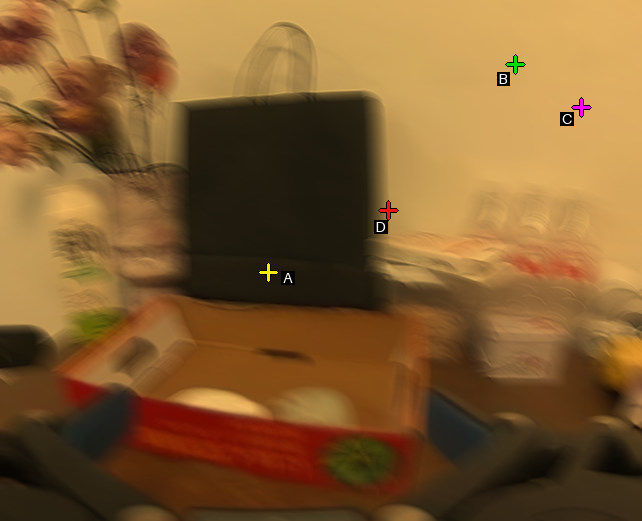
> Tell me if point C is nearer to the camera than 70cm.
Yes.
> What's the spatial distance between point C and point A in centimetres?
48.8
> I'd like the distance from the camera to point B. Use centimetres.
51.1
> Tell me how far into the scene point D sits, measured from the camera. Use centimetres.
60.4
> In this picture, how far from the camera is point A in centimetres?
53.8
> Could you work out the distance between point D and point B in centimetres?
27.7
